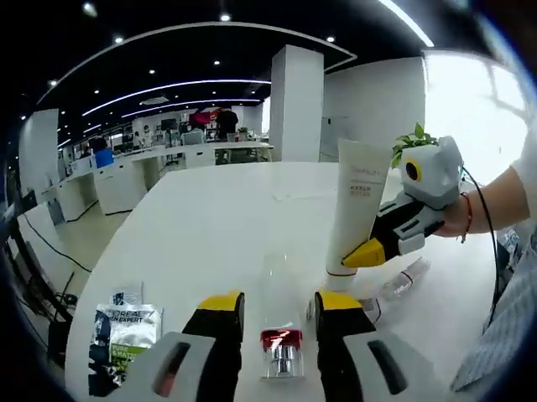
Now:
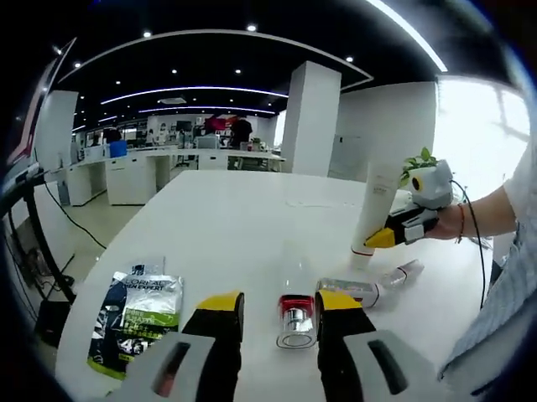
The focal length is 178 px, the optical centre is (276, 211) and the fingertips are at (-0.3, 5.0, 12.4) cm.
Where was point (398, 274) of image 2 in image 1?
[403, 280]
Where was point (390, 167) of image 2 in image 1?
[376, 153]
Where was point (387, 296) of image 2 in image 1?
[390, 310]
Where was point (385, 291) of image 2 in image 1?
[388, 305]
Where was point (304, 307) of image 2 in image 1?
[287, 342]
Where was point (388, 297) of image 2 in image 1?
[391, 311]
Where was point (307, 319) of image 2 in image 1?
[291, 357]
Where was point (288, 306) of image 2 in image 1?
[269, 344]
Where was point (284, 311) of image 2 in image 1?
[266, 348]
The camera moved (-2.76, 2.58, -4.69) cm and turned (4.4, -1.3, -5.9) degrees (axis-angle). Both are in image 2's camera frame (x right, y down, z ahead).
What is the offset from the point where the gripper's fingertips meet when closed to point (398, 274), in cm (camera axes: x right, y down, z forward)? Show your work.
Match in image 1: (403, 280)
Lens distortion: too large to triangulate
Estimated depth ≈ 22.3 cm
Right of the camera ≈ 19.8 cm
Down from the camera ≈ 10.2 cm
Offset = (right, down, depth) - fingertips = (19.8, 10.2, 22.3) - (-0.3, 5.0, 12.4) = (20.1, 5.2, 9.9) cm
Between the fingers? no
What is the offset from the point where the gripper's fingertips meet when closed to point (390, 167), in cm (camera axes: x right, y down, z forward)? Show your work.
Match in image 1: (376, 153)
Lens distortion: too large to triangulate
Estimated depth ≈ 22.0 cm
Right of the camera ≈ 17.1 cm
Down from the camera ≈ -6.7 cm
Offset = (right, down, depth) - fingertips = (17.1, -6.7, 22.0) - (-0.3, 5.0, 12.4) = (17.4, -11.7, 9.6) cm
Between the fingers? no
